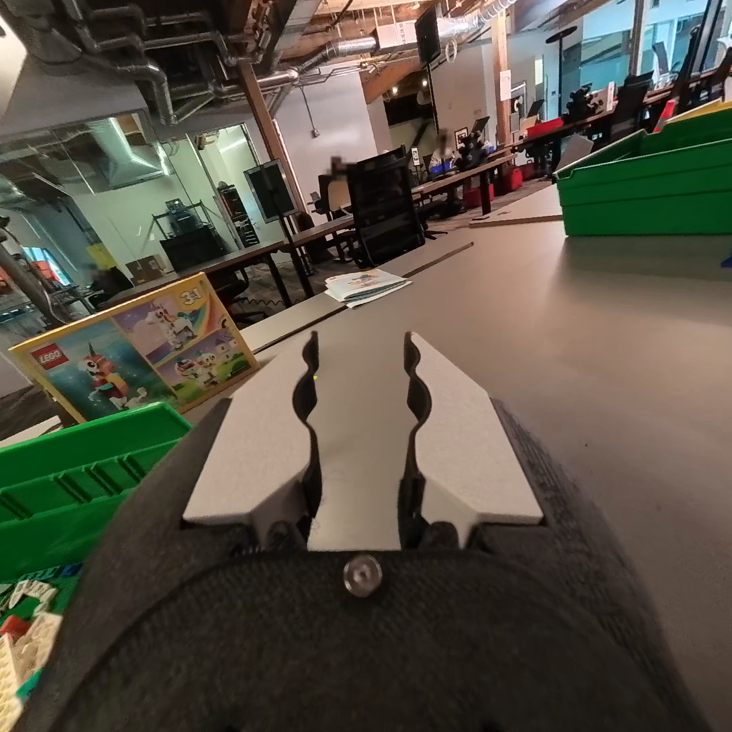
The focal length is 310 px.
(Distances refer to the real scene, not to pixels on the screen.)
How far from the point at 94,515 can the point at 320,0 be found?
502.5 cm

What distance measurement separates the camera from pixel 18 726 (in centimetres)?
4.0

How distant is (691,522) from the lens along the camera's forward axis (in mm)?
141

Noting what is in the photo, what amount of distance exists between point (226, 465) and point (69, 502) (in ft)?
0.72

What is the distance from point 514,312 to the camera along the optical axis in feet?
1.17

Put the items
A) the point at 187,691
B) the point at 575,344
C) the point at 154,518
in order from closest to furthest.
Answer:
1. the point at 187,691
2. the point at 154,518
3. the point at 575,344

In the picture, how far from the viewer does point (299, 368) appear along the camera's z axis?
0.351ft

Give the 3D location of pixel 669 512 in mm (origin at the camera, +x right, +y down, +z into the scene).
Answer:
(144, 70, 146)

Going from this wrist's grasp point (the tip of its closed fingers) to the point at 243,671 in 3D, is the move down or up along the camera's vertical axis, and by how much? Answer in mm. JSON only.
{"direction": "down", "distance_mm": 56}

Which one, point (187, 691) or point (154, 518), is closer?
point (187, 691)

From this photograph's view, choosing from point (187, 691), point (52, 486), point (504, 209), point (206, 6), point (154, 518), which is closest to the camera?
point (187, 691)

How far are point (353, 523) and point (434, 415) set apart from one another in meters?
0.14

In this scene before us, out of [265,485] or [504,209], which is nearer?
[265,485]

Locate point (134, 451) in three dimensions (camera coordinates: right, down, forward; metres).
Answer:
(-0.141, 0.052, 0.187)

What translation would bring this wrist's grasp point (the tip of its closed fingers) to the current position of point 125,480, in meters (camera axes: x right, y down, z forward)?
(-0.154, 0.088, 0.044)

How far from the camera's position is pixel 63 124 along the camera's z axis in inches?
134.25

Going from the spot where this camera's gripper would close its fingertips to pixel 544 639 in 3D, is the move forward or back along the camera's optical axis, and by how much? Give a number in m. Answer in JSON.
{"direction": "back", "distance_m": 0.109}

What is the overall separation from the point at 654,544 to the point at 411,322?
1.055 feet

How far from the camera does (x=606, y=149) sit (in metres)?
0.50

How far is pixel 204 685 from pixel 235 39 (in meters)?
5.65

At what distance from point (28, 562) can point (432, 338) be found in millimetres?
391

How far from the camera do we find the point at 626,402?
206mm

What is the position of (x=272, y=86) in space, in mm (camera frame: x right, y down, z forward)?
(-1368, -4070, 4470)

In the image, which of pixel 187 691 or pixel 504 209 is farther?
pixel 504 209

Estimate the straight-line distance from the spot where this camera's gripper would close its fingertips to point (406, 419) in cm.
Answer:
12.6

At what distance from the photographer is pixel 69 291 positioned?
4.87m

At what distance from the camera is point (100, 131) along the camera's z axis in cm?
448.4
